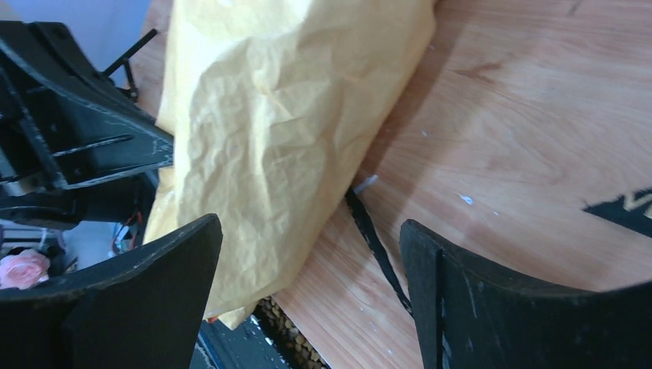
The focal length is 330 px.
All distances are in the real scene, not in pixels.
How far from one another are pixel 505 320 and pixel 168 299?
0.090 meters

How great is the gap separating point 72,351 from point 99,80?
0.209 m

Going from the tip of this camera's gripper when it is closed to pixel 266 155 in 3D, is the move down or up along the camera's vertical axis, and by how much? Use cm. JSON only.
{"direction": "up", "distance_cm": 3.1}

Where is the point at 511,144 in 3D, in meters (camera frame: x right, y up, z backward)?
(0.095, 0.019, -0.164)

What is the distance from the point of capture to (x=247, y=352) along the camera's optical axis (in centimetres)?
27.0

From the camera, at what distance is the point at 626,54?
141mm

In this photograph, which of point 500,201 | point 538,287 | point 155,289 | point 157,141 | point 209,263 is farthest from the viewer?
point 157,141

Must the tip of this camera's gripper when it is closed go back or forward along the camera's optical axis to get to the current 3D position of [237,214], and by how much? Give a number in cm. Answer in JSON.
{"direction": "forward", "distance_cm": 2.2}

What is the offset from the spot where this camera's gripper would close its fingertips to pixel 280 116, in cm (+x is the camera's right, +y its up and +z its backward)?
(-1.3, 4.8, -0.1)

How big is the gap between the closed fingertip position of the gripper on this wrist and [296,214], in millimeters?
28

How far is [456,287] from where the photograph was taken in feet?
0.276

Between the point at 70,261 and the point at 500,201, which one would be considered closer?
the point at 500,201

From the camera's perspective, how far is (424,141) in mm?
195

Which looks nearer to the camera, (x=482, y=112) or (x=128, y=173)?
(x=482, y=112)

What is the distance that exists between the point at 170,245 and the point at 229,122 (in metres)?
0.070

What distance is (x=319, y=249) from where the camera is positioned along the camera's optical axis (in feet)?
0.772

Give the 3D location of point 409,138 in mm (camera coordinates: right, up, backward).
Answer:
(53, 27, -202)

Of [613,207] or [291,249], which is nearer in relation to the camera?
[613,207]

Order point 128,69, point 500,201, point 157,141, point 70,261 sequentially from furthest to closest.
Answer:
point 70,261
point 128,69
point 157,141
point 500,201

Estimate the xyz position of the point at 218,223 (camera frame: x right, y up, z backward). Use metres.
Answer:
(-0.046, -0.018, -0.147)

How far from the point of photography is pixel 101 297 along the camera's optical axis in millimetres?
70

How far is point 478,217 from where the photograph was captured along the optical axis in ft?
0.556

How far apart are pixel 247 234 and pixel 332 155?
61mm

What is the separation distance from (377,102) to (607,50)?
0.337 ft

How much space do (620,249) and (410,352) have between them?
11.0 centimetres

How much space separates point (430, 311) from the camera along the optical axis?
10.5 cm

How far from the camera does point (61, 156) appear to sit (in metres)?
0.206
